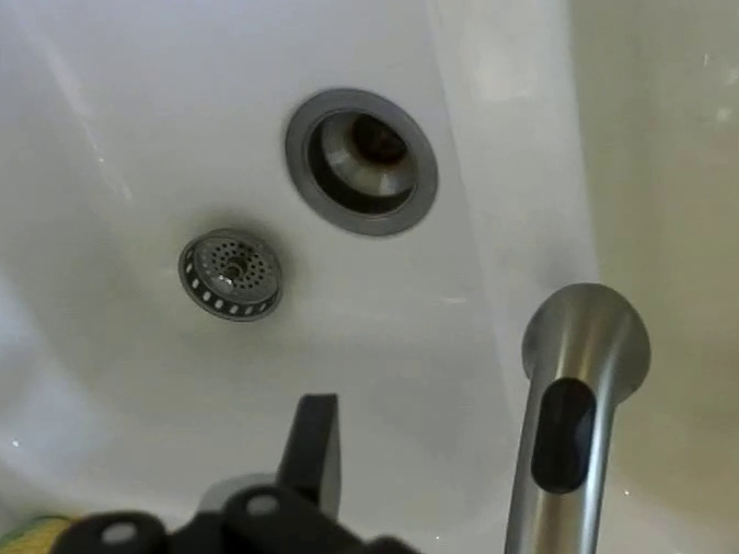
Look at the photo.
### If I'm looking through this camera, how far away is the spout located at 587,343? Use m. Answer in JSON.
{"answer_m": 0.305}

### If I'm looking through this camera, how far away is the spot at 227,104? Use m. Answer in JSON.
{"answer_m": 0.575}

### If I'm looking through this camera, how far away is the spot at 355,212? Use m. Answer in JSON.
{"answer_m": 0.591}

